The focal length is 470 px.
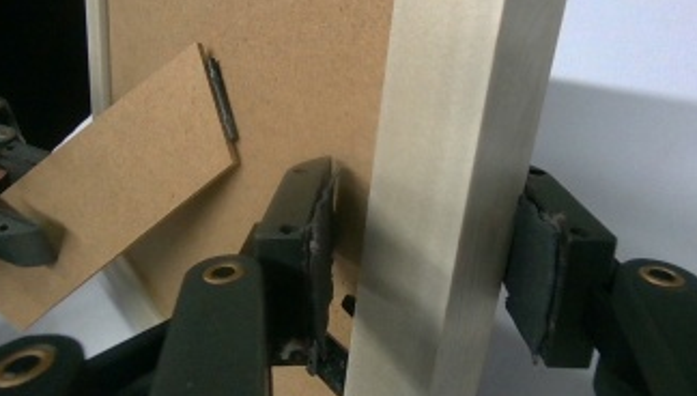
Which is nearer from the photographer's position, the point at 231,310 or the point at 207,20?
the point at 231,310

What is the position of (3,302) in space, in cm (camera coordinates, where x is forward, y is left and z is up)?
(22.8, 16.2, -4.9)

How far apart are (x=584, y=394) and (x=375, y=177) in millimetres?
111

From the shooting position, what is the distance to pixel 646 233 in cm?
15.9

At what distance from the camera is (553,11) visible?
0.245ft

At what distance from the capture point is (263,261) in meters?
0.073

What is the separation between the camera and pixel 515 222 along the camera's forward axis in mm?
86

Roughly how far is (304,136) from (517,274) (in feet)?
0.231

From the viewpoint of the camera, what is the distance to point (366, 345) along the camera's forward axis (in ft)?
0.305

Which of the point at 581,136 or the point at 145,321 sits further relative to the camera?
the point at 145,321

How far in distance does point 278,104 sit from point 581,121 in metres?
0.136

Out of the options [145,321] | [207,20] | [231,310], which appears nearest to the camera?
[231,310]

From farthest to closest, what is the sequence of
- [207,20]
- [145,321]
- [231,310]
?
1. [145,321]
2. [207,20]
3. [231,310]

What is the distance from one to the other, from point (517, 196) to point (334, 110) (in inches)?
1.99

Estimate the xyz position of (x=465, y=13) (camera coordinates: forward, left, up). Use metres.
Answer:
(0.066, -0.017, 0.027)

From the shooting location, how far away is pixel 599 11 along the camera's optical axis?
0.757 feet

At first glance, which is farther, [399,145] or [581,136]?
[581,136]

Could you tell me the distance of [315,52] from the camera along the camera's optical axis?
0.391ft

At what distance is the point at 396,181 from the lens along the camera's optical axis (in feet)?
0.261

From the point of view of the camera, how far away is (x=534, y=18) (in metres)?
0.070

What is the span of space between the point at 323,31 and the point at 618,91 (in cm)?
15.0

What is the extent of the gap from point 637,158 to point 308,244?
0.517ft

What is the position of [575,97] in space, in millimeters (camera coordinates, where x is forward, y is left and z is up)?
(207, -104, 46)
